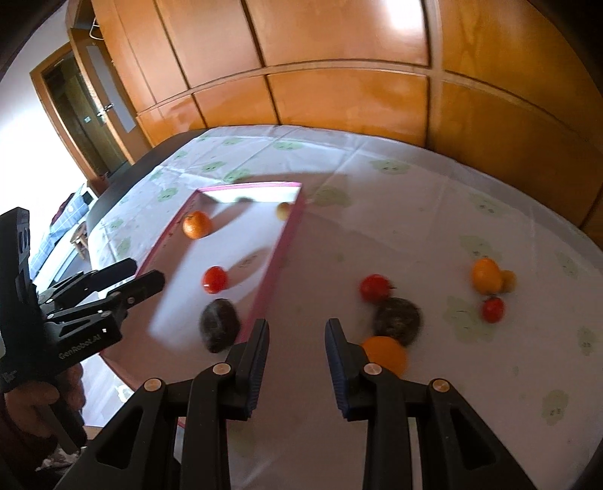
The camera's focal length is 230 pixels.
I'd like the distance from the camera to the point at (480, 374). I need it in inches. 5.7 inches.
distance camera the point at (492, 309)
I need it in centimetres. 16.1 centimetres.
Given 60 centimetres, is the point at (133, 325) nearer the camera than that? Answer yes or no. Yes.
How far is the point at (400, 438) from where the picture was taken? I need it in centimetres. 4.4 centimetres.
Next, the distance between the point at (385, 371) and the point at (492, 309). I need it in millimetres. 177 millimetres.
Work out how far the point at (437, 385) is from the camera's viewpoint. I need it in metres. 0.063 metres.
